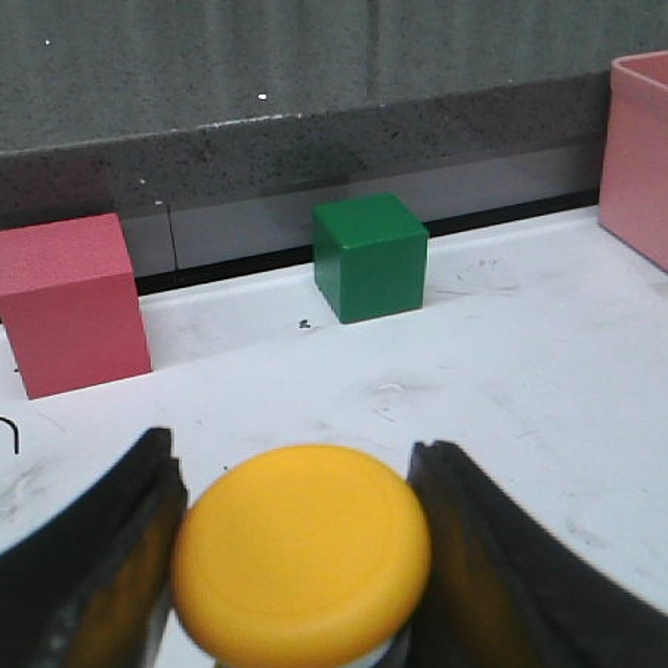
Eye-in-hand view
Suppose each object is pasted where the other one was. Is the green cube at [371, 240] now to the left or right of the pink cube at [65, 288]?
left
If the green cube at [371, 240] started tipping sideways toward the pink cube at [65, 288], which side of the green cube at [371, 240], right or left as the camera sees it, would need a brace?
left
